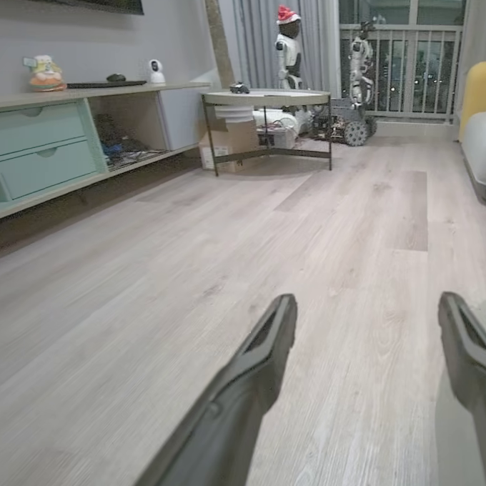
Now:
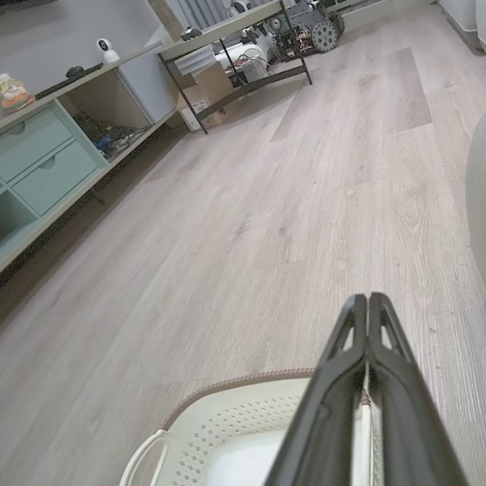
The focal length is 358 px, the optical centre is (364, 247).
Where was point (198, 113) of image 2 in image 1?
[217, 156]
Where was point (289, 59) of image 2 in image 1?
[318, 139]
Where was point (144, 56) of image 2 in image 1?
[187, 90]
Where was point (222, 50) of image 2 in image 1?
[262, 109]
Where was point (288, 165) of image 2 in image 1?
[281, 240]
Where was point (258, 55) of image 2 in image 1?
[292, 126]
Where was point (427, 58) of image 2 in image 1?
[438, 189]
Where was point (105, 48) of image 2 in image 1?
[155, 69]
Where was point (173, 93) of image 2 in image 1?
[201, 130]
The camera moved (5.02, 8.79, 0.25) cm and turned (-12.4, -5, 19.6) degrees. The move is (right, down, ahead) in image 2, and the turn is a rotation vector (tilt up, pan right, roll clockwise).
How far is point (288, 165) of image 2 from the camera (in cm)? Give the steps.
Same point in image 1: (281, 240)
Lens distortion: small
Corrected for the turn = (281, 240) rotated by (12.4, 5, -19.6) degrees = (301, 187)
Shift in y = 187 − 165 = 22 px
Pixels from centre = 187 − 247 = -60 px
Depth = (focal length × move down − pixels from centre × move ahead) ÷ shift = (358 × 8.79 − (-60) × 0.25) ÷ 22 = (3146.82 − (-15)) ÷ 22 = 3161.82 ÷ 22 = 143.7 cm
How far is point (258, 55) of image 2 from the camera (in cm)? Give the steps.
Same point in image 1: (292, 126)
Lens distortion: small
Corrected for the turn = (292, 126) rotated by (12.4, 5, -19.6) degrees = (266, 66)
Shift in y = 66 − 55 = 11 px
Pixels from centre = 66 − 247 = -181 px
Depth = (focal length × move down − pixels from centre × move ahead) ÷ shift = (358 × 8.79 − (-181) × 0.25) ÷ 11 = (3146.82 − (-45.25)) ÷ 11 = 3192.07 ÷ 11 = 290.2 cm
